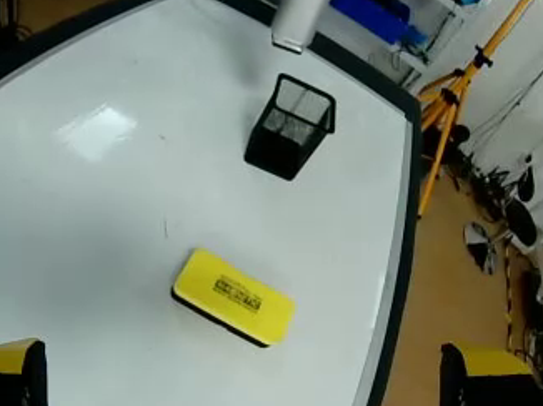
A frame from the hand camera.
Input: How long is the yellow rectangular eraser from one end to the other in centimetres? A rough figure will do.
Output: 11
